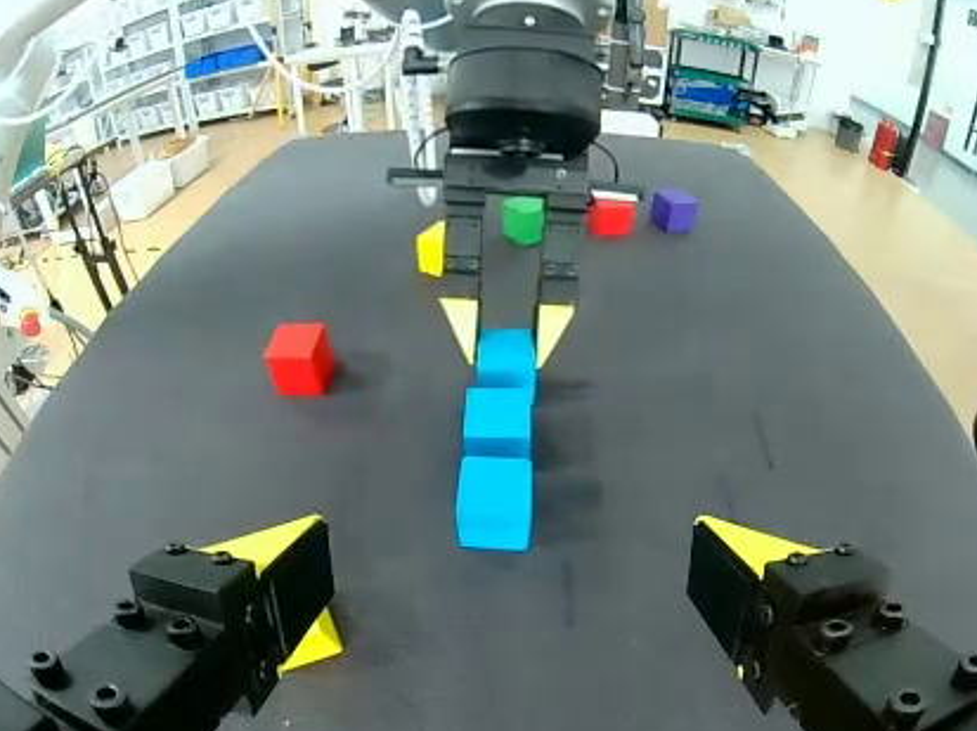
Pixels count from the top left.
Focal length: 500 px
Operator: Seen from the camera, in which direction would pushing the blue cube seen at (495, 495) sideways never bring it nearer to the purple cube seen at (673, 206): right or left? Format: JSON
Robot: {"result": "left"}
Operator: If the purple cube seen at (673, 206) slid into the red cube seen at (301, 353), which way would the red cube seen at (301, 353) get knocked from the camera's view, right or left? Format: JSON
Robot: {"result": "left"}
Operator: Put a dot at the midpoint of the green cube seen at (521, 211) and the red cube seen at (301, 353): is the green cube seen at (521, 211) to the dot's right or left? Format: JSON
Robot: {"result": "right"}
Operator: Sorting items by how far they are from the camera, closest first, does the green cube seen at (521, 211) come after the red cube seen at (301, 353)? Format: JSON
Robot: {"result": "yes"}
